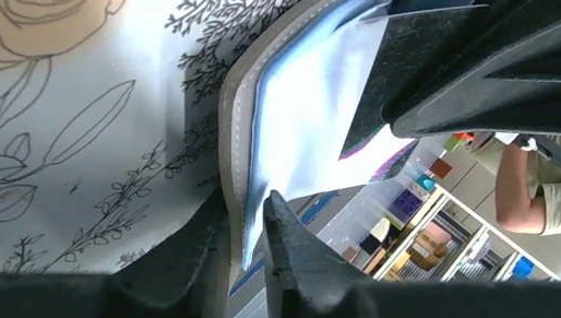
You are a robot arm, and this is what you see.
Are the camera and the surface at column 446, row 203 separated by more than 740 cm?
no
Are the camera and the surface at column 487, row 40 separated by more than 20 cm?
no
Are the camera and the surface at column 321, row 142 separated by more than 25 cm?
no
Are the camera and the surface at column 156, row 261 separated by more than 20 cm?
no
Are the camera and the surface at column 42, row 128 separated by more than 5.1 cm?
yes
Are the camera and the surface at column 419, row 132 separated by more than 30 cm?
no
